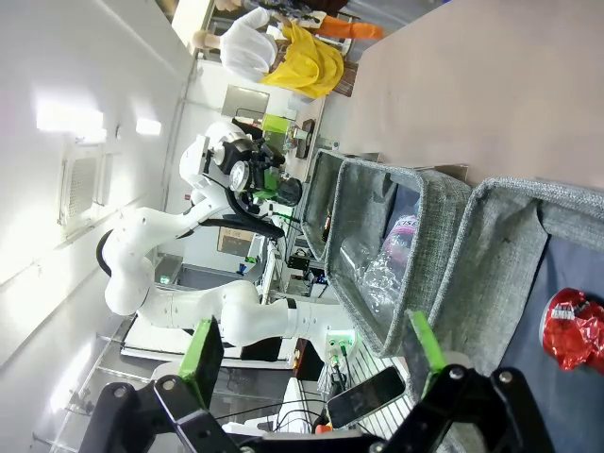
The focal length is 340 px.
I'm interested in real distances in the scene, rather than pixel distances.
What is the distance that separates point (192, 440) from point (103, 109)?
360.3cm

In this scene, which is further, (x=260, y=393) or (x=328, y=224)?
(x=260, y=393)

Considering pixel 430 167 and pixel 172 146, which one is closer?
pixel 430 167

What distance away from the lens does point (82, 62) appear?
7.231 feet

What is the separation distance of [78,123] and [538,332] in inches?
128.85

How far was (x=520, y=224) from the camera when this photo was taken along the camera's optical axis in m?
0.271

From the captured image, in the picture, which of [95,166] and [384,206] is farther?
[95,166]

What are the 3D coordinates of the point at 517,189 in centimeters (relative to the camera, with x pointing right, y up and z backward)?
(16.1, 3.4, -22.0)

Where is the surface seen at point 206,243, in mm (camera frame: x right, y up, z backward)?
(-1599, -146, -5490)

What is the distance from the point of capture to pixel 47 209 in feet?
7.388

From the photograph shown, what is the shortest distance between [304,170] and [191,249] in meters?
3.833

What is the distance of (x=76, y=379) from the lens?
2.908m

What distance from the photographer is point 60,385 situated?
2548 mm

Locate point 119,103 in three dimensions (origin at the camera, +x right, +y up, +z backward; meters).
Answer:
(-1.979, 1.409, -3.133)

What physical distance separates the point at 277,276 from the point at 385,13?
2013 millimetres

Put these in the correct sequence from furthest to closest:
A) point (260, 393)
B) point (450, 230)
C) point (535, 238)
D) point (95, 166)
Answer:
point (260, 393) → point (95, 166) → point (450, 230) → point (535, 238)

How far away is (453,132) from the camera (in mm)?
445

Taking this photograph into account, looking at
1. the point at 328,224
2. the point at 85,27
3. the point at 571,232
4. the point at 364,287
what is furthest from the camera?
the point at 85,27

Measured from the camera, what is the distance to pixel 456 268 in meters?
0.285

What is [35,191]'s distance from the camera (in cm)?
203.6

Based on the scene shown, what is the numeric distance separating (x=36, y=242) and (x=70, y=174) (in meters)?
0.699

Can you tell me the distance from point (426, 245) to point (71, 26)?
2.929m

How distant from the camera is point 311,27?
7.832 feet
